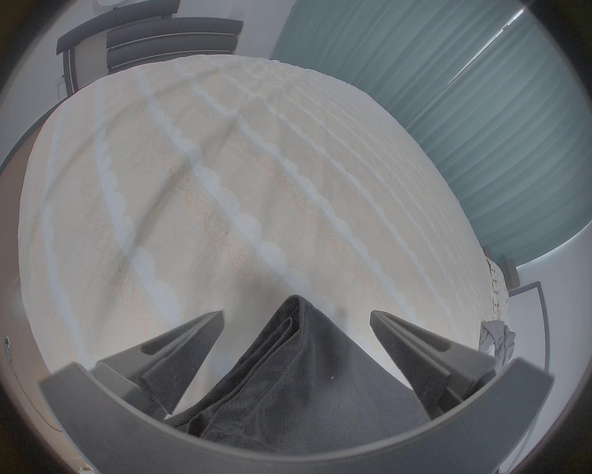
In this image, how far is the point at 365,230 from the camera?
6.91 inches

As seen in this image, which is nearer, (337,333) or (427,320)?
(337,333)

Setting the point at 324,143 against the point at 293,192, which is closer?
the point at 293,192

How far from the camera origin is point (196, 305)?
0.284 feet

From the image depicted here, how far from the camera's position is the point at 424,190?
0.361m

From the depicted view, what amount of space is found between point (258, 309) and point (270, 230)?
0.060 meters

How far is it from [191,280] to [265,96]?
0.290 metres

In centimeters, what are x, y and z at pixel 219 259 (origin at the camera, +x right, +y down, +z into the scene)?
(-5.2, 1.5, 10.4)

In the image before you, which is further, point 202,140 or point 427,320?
point 427,320

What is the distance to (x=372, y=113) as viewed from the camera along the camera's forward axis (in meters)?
0.505

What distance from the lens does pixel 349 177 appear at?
0.202 metres

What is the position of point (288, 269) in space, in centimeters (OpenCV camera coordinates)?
(-0.5, 2.5, 12.2)

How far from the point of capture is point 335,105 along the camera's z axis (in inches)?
12.96

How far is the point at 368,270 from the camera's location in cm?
15.5

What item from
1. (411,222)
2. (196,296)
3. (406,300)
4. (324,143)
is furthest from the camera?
(411,222)

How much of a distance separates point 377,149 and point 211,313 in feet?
1.317

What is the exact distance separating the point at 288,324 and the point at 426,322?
8.41 inches

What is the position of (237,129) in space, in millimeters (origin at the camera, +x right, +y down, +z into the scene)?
(-65, -123, 155)

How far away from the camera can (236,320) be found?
0.308 ft

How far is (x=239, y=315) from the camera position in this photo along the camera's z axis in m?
0.096

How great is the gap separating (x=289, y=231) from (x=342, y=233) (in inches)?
2.28

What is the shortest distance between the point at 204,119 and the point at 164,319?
19.7 cm

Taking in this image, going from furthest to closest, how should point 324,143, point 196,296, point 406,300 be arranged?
1. point 324,143
2. point 406,300
3. point 196,296
